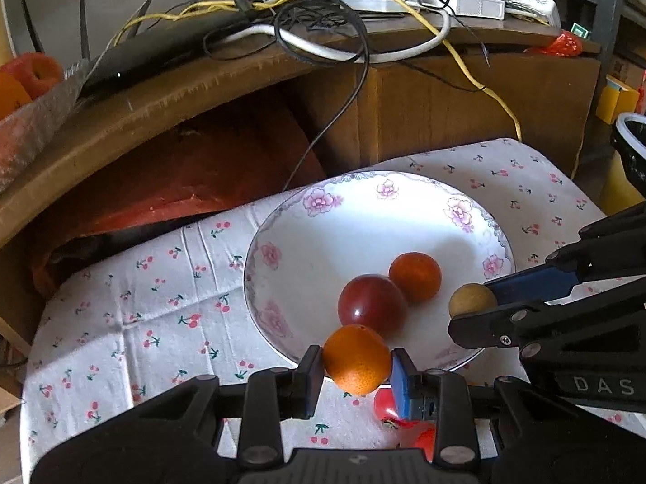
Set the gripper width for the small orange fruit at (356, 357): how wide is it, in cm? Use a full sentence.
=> The small orange fruit at (356, 357) has a width of 3.2 cm.
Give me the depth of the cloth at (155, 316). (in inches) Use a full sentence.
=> From the viewpoint of this photo, the cloth at (155, 316) is 9.1 in away.
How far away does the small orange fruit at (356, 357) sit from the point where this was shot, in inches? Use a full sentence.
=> The range from the camera to the small orange fruit at (356, 357) is 5.8 in.
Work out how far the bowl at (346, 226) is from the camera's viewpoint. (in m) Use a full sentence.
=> The range from the camera to the bowl at (346, 226) is 0.270 m.
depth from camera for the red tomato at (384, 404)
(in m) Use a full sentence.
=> The distance between the lens and the red tomato at (384, 404) is 0.171 m.
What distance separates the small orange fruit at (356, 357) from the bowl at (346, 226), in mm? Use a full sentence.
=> A straight line from the small orange fruit at (356, 357) to the bowl at (346, 226) would be 145 mm long.
